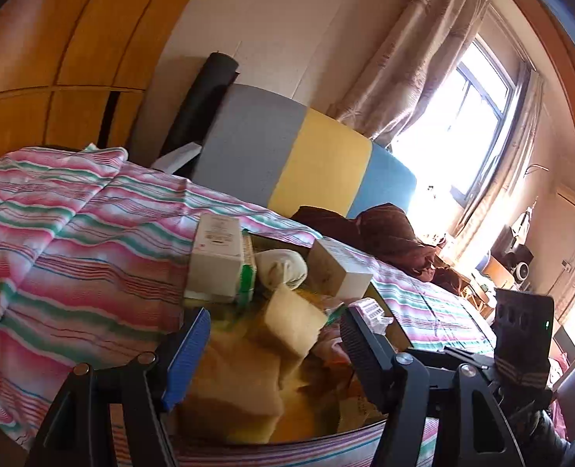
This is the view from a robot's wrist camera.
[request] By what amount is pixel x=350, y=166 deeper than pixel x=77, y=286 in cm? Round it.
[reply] Approximately 94 centimetres.
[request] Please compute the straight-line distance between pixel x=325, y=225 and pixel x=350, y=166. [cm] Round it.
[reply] roughly 51 centimetres
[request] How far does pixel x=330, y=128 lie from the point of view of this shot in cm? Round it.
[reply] About 107 centimetres from the camera.
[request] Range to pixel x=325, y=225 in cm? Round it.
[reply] 75 centimetres or so.
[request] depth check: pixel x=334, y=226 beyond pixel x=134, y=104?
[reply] no
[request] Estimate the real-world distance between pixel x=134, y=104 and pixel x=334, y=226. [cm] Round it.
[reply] Straight line: 118 centimetres.
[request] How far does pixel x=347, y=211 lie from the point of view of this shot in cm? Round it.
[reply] Somewhere near 117 centimetres.
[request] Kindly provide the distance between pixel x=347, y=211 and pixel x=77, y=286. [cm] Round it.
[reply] I get 113 centimetres.
